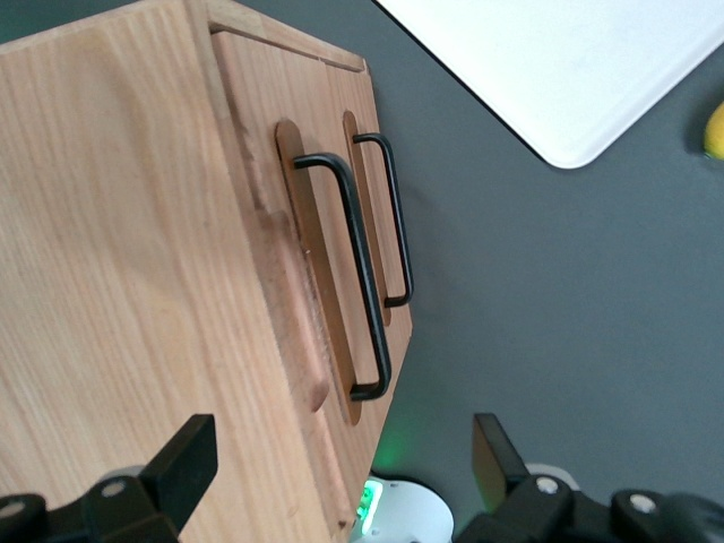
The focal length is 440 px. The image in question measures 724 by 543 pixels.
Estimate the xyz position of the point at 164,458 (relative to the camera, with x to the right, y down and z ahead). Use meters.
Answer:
(-0.053, 0.049, 0.113)

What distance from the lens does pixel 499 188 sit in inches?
19.61

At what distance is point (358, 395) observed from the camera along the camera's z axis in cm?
30.1

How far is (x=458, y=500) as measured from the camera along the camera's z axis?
26.57 inches

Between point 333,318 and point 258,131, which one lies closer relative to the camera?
point 258,131

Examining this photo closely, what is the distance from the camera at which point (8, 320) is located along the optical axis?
28.0 cm

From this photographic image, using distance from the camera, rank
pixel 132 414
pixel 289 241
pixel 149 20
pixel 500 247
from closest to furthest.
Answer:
1. pixel 149 20
2. pixel 289 241
3. pixel 132 414
4. pixel 500 247

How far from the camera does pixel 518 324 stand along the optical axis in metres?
0.549

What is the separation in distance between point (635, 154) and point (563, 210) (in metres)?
0.088

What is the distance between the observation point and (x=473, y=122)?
1.578 ft

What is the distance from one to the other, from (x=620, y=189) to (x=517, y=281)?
0.149 metres

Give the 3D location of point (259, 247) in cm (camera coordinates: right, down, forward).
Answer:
(-5.5, -1.3, 22.1)

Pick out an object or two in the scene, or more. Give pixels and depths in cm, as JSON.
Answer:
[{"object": "thin black bar handle", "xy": [361, 272], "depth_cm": 26.8}]

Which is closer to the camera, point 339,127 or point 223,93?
point 223,93

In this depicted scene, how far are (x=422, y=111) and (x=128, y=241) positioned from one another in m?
0.361

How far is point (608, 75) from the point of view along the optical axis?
1.415 ft

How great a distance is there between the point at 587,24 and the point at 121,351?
1.613ft

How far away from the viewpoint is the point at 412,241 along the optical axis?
0.547 metres
